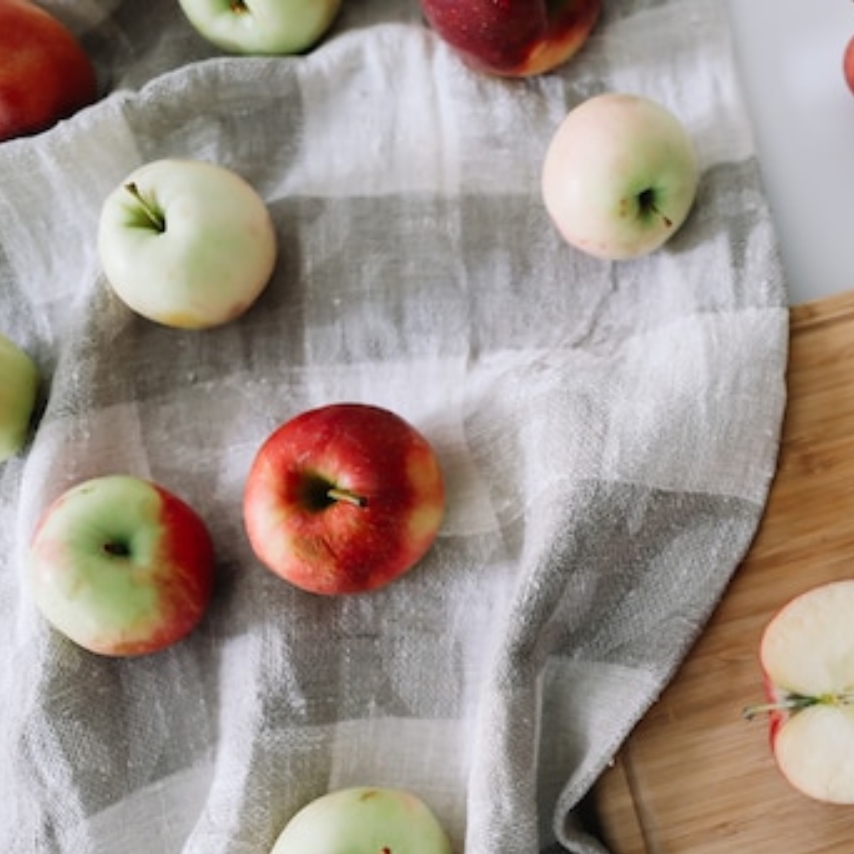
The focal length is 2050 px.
[request] For my lab report, what is the width of the apple with red blush at [343, 498]?
A: 2 in B: 3 in C: 4 in
[reply] B
[request] Work out how far the apple with red blush at [343, 498] is from the camera's viewpoint.
A: 46 in B: 27 in
[reply] B
